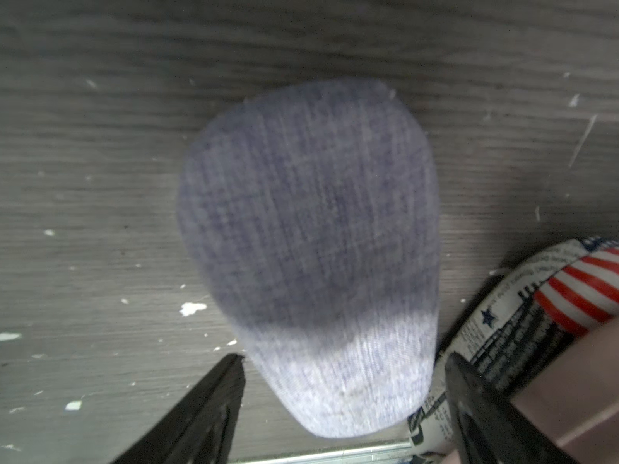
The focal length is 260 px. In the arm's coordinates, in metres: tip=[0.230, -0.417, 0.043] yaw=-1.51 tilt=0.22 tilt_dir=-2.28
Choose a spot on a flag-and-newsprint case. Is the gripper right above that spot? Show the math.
Flag-and-newsprint case: at (561, 306)
Where the gripper would land: (337, 370)
Gap right in the picture ≈ 0.076 m
Gap up in the picture ≈ 0.024 m
Picture right, in the arm's axes = (cos(yaw), sin(yaw)) = (cos(-1.51), sin(-1.51)) = (0.061, -0.998)
Picture up, in the arm's axes = (-sin(yaw), cos(yaw)) = (0.998, 0.061)
Move = gap right × picture right + gap up × picture up = 0.076 × (0.061, -0.998) + 0.024 × (0.998, 0.061) = (0.029, -0.074) m
Goal = tip + move = (0.230, -0.417) + (0.029, -0.074) = (0.259, -0.491) m
Length of the move = √(0.029² + (-0.074)²) = 0.079 m
Lined up (within 0.02 m)? 0.079 ≥ 0.02, so no
